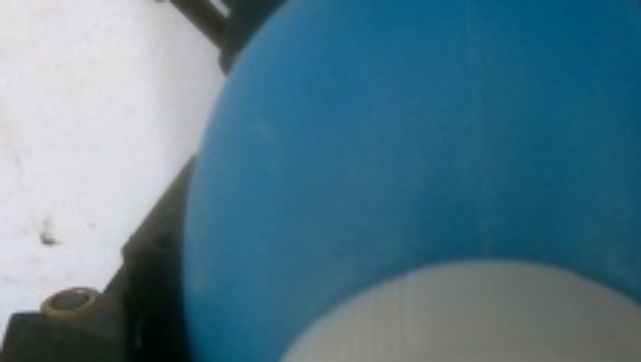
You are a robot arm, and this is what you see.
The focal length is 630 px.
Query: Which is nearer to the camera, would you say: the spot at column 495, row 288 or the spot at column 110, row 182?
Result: spot at column 495, row 288
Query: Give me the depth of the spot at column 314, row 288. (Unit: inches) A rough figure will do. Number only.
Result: 3
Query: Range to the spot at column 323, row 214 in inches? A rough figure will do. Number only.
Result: 3
